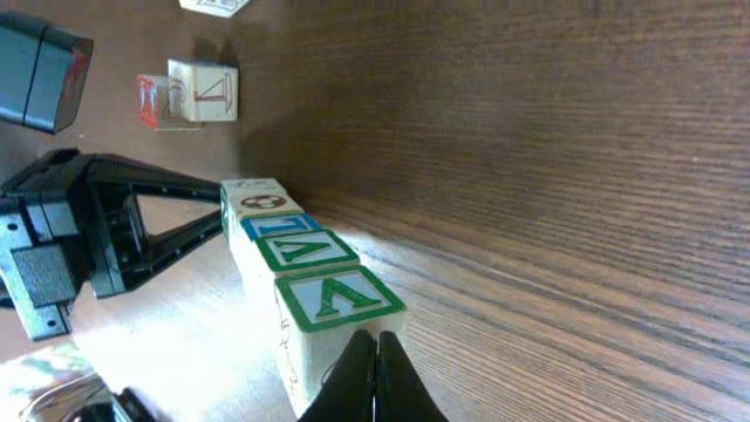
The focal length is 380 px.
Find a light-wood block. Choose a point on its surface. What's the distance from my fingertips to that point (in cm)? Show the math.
Where the fingertips would meet: at (371, 349), depth ≈ 9.5 cm
Light-wood block: at (206, 81), depth ≈ 21.2 cm
Forward = object depth − fingertip depth = 21.2 − 9.5 = 11.7 cm
Right of the fingertips ≈ -9.2 cm
Down from the fingertips ≈ -10.7 cm
Straight-line distance = √(forward² + right² + down²) = √(11.7² + (-9.2)² + (-10.7)²) = 18.3 cm
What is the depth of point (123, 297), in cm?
48.1
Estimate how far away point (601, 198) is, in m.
0.117
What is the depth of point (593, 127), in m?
0.115
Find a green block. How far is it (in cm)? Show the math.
Location: (368, 300)
Edges: (287, 307), (387, 287)
Apparent size = √((387 − 287)² + (307 − 287)²) = 102 px
Actual size ≈ 3.0 cm
Distance = focal length × actual size / apparent size = 380 × 3.0 / 102 = 11.2 cm
